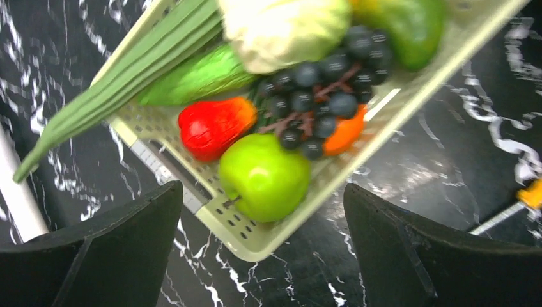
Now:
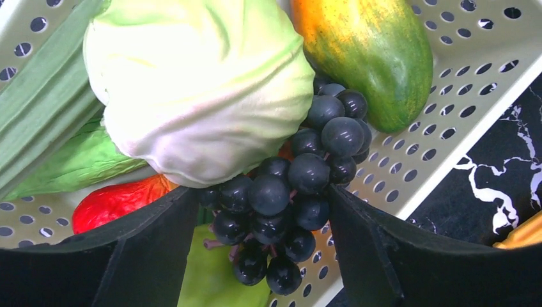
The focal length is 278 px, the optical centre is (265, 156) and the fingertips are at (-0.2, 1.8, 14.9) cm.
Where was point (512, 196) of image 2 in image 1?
[538, 150]
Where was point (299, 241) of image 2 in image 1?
[327, 123]
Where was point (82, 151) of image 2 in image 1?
[194, 70]
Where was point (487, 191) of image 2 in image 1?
[512, 143]
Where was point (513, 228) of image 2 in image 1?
[537, 178]
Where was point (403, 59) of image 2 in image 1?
[420, 7]
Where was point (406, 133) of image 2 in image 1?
[424, 70]
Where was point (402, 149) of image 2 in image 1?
[421, 83]
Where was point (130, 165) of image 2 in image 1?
[221, 84]
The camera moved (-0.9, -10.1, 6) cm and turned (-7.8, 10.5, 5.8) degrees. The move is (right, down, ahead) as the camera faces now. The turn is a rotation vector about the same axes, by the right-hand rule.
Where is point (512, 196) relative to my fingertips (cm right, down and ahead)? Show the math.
Same point in image 1: (538, 150)
Lens distortion: small
With the camera's turn undone = (538, 150) rotated by (7.8, -10.5, -5.8) degrees = (453, 93)
Disparity in y = 93 - 196 = -103 px
Pixels from centre = 93 - 156 = -63 px
Depth = (focal length × move down - pixels from centre × move ahead) / disparity = (278 × (-10.1) - (-63) × 6) / (-103) = (-2807.8 - (-378)) / (-103) = -2429.8 / (-103) = 23.6 cm
Right of the camera ≈ 21.3 cm
Down from the camera ≈ 3.5 cm
From the fingertips = (right, down, depth) - fingertips = (21.3, 3.5, 23.6) - (-0.2, 1.8, 14.9) = (21.5, 1.7, 8.7) cm
Between the fingers? no
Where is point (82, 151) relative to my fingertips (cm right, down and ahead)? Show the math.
Same point in image 1: (194, 70)
Lens distortion: small
With the camera's turn undone = (194, 70) rotated by (7.8, -10.5, -5.8) degrees = (119, 30)
Disparity in y = 30 - 151 = -121 px
Pixels from centre = 30 - 156 = -126 px
Depth = (focal length × move down - pixels from centre × move ahead) / disparity = (278 × (-10.1) - (-126) × 6) / (-121) = (-2807.8 - (-756)) / (-121) = -2051.8 / (-121) = 17.0 cm
Right of the camera ≈ -11.5 cm
Down from the camera ≈ -0.3 cm
From the fingertips = (right, down, depth) - fingertips = (-11.5, -0.3, 17.0) - (-0.2, 1.8, 14.9) = (-11.3, -2.1, 2.1) cm
Between the fingers? no
